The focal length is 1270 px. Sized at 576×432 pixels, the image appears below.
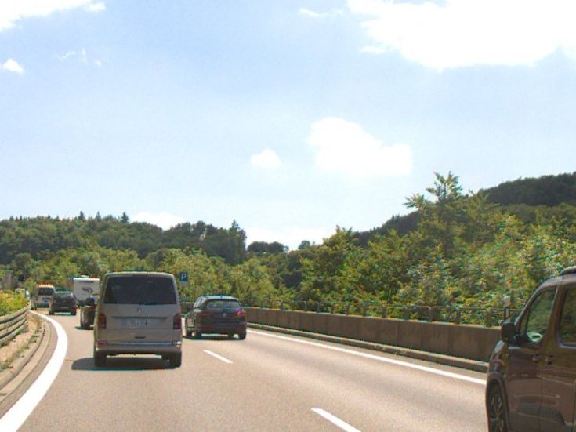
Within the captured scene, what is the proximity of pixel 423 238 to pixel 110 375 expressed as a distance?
4010 centimetres

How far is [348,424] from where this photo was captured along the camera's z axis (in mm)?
15173

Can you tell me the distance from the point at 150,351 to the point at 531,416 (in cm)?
1423

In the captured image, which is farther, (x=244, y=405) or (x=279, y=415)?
(x=244, y=405)

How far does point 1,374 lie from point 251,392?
15.7 feet

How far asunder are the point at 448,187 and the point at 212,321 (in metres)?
23.1

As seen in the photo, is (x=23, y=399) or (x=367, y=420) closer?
(x=367, y=420)

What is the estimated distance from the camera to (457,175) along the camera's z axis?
63.1 m

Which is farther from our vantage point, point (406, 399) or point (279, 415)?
point (406, 399)

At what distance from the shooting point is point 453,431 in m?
14.7

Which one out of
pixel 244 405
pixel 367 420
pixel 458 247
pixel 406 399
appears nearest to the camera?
pixel 367 420

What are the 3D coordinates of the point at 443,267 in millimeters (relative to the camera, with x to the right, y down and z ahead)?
(6611, 2118, 54596)

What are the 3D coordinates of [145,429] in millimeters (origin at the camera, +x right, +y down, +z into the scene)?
(-1626, 2321, 14321)

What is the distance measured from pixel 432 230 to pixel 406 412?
4517cm

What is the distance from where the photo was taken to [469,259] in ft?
172

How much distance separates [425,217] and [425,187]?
1785 millimetres

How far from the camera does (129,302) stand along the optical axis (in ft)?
83.8

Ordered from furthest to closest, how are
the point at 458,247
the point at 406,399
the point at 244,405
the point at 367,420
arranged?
the point at 458,247, the point at 406,399, the point at 244,405, the point at 367,420

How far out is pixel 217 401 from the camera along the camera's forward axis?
18.2 meters

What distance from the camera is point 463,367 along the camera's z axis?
27297 mm

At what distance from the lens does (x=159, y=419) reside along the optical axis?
15.4 m

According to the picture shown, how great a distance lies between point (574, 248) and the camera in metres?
49.1

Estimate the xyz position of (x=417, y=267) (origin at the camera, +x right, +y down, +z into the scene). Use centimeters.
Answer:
(555, 214, 5516)
